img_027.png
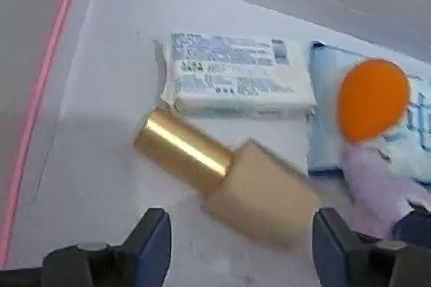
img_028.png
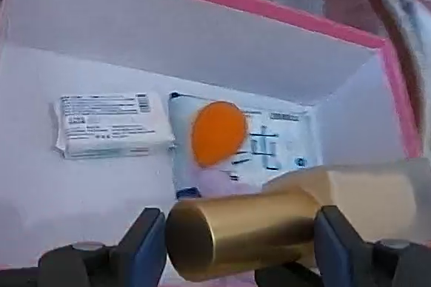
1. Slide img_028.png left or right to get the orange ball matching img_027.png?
Right
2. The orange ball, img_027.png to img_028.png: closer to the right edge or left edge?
Left edge
